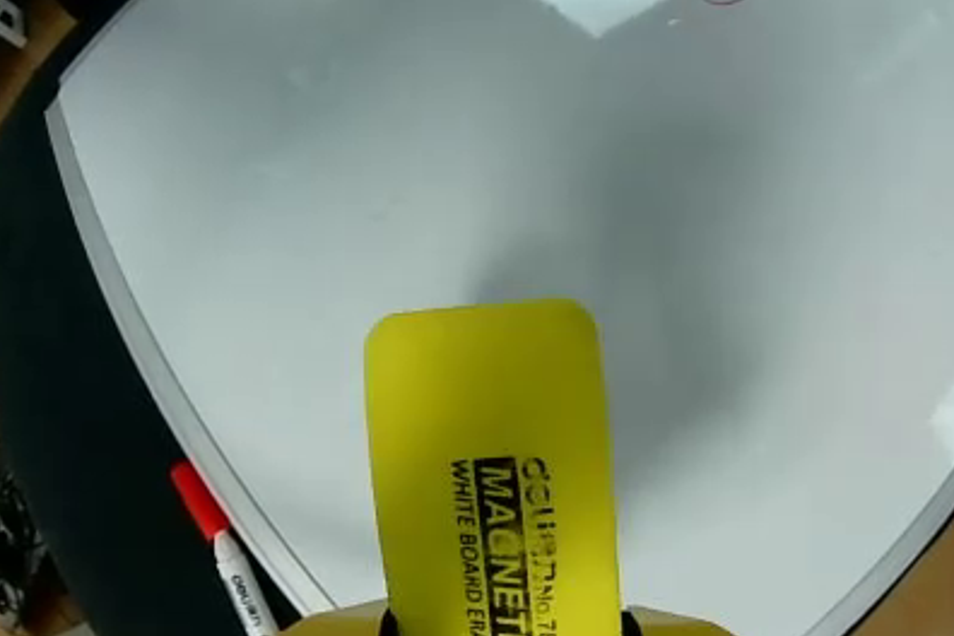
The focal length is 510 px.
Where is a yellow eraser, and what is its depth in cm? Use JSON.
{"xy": [495, 526], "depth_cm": 9.5}
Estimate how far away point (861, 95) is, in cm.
17.8
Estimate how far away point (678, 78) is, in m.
0.185
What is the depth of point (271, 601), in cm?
20.0
